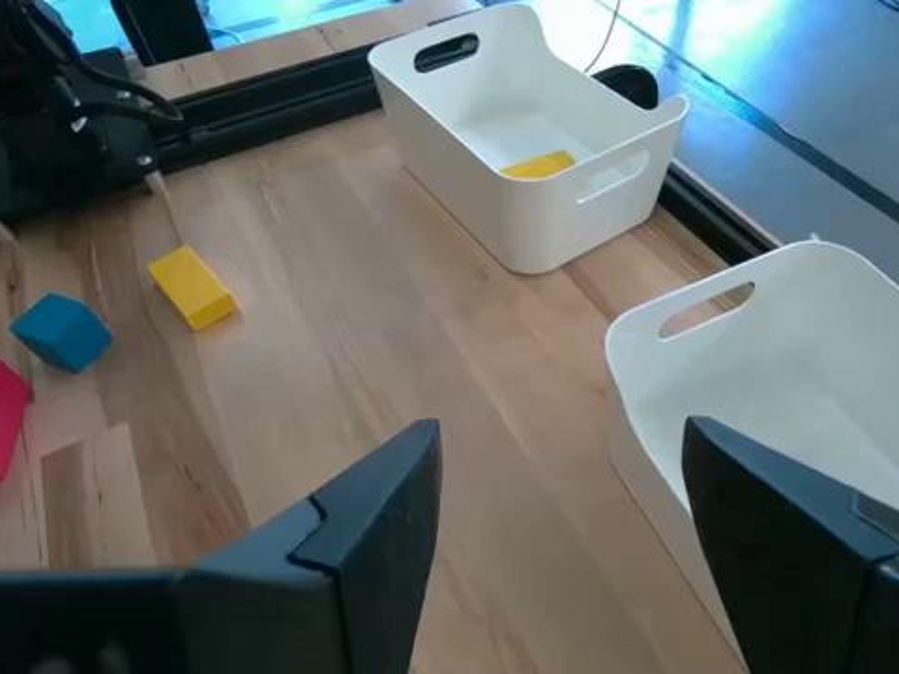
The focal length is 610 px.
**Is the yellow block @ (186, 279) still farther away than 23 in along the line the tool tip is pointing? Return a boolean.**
false

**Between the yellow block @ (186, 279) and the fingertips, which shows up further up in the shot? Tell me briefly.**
In the shot, the yellow block @ (186, 279) appears further up.

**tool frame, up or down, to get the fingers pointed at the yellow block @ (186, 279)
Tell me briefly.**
You'd move down.

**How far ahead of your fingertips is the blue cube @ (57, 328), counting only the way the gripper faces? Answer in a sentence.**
The axial distance from the jaws to the blue cube @ (57, 328) is 22.2 cm.

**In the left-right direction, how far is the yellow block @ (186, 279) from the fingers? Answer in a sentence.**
The lateral shift required before the jaws line up with the yellow block @ (186, 279) is 21.7 cm to the left.

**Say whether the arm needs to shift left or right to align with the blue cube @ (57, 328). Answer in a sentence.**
Relative to the gripper, the blue cube @ (57, 328) is on the left.

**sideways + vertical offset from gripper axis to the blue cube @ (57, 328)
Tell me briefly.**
Shift 26.8 cm to the left and 5.8 cm down.

